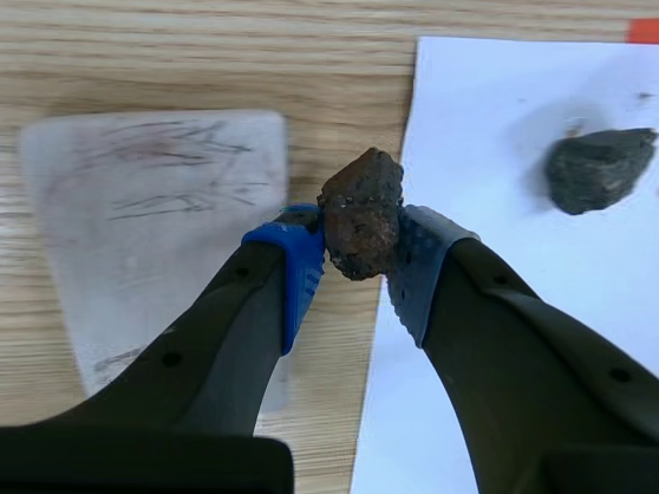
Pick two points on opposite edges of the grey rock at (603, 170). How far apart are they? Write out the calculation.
True size ~ 2.2 cm
Edge pixels: (596, 131), (611, 206)
Apparent size = sqrt((611 - 596)**2 + (206 - 131)**2) = 76 px
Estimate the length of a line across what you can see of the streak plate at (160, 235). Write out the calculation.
True size ~ 6.3 cm
Edge pixels: (48, 263), (287, 192)
Apparent size = sqrt((287 - 48)**2 + (263 - 192)**2) = 249 px
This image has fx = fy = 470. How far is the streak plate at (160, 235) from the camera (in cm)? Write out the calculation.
Distance = focal length * true size / apparent size = 470 * 6.3 / 249 = 11.9 cm
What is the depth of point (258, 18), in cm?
10.9
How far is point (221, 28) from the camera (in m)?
0.109
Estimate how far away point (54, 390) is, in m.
0.152
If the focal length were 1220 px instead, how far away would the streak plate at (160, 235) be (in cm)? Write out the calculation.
Distance = focal length * true size / apparent size = 1220 * 6.3 / 249 = 30.9 cm
